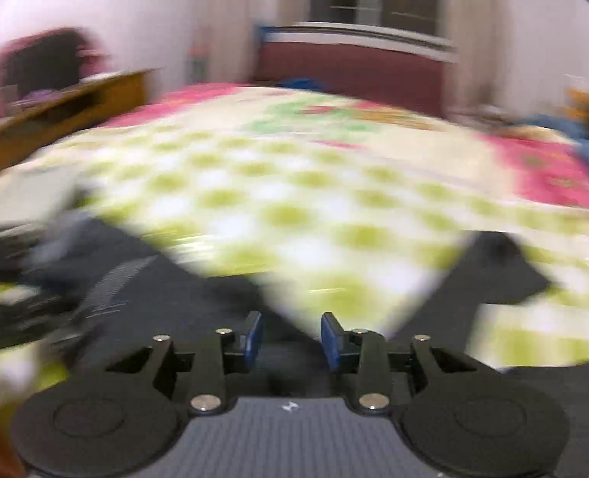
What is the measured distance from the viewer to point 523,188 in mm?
511

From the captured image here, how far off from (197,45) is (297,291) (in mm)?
2729

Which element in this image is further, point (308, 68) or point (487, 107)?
point (308, 68)

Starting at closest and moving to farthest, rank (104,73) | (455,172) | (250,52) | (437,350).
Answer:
(437,350)
(455,172)
(104,73)
(250,52)

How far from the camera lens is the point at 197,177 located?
0.490m

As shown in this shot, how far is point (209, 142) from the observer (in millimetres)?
636

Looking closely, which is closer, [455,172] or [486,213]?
[486,213]

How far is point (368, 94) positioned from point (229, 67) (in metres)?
1.171

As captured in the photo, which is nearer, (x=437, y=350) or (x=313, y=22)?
(x=437, y=350)

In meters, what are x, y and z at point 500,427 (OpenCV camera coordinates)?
(0.042, 0.037, 0.036)

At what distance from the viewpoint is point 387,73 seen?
1.705 m

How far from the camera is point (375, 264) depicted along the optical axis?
1.106ft

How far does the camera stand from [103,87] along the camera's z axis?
114.1 cm

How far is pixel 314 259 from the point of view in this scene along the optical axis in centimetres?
34.0

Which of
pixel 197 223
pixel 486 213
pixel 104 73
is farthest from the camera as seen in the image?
pixel 104 73

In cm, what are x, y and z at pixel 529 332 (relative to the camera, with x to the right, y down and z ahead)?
(28.5, 10.8, 24.2)

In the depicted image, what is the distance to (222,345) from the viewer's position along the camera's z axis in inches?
3.36

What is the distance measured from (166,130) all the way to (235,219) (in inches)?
18.81

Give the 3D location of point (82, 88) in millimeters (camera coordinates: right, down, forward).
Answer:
(-1130, -833, 1048)

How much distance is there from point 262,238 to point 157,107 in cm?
102.4

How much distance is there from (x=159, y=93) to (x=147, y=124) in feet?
5.237

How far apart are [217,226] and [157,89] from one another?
2276 mm

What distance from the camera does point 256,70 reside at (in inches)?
81.64
